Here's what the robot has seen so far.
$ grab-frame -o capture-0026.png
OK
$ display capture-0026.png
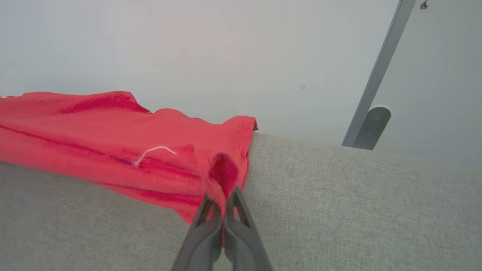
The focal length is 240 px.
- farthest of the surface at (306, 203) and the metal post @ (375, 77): metal post @ (375, 77)
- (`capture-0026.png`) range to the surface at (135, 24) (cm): 44.4
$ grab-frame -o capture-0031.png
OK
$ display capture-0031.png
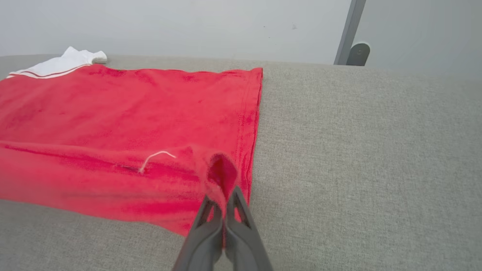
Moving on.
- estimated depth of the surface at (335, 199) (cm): 21.8
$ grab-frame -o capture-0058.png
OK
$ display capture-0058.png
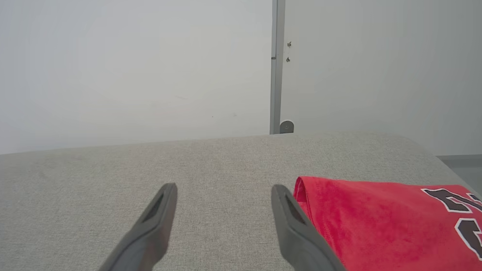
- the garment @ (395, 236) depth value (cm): 23.2
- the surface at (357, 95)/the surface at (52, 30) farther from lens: surface at (357, 95)
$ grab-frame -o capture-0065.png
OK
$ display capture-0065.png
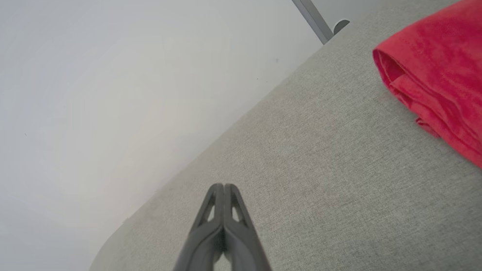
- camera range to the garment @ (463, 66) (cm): 16.5
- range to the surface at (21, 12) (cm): 46.1
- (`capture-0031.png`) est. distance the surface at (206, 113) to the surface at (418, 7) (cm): 53.5
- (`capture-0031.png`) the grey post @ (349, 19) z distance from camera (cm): 52.0
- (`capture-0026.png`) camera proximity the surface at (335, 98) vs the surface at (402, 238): surface at (402, 238)
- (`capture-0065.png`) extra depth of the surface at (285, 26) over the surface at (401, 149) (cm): 38.4
